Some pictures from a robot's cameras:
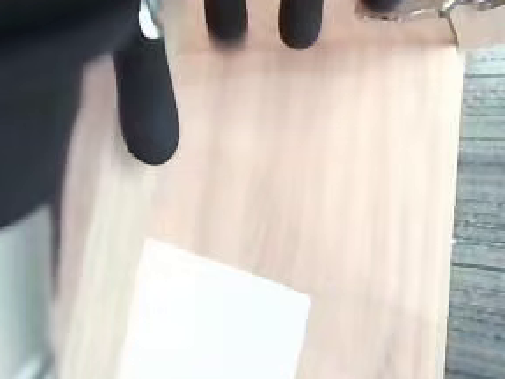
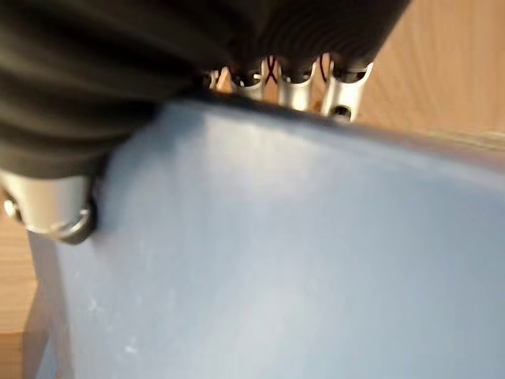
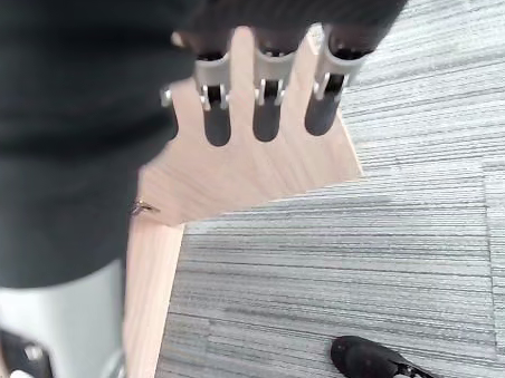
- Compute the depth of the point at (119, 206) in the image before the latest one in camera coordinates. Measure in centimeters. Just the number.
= 9.6
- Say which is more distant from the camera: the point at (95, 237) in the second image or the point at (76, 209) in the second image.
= point at (95, 237) in the second image
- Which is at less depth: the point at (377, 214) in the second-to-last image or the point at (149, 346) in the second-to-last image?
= point at (377, 214) in the second-to-last image
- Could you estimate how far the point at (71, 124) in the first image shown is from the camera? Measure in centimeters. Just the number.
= 6.7
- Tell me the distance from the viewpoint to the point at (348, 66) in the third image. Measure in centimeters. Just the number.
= 14.3
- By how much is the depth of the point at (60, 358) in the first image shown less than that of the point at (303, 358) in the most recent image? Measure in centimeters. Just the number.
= 44.4
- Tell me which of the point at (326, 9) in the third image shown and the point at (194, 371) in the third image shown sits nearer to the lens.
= point at (326, 9) in the third image shown
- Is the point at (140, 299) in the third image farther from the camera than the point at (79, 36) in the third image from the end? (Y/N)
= Y
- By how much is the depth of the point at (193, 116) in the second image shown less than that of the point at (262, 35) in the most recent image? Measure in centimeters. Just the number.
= 6.5
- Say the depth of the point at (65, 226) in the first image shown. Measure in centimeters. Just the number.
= 11.0
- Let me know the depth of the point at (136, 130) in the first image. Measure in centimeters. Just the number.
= 11.8
